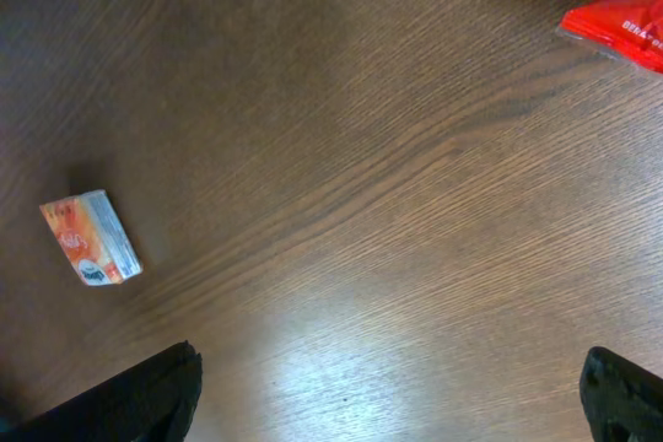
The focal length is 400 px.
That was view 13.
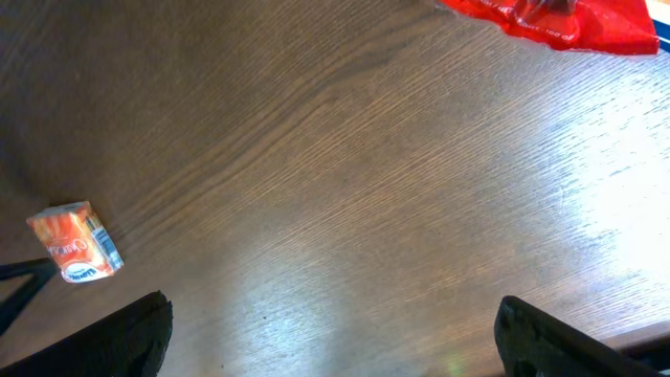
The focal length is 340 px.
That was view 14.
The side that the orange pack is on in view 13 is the left.
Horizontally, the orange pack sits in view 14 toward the left.
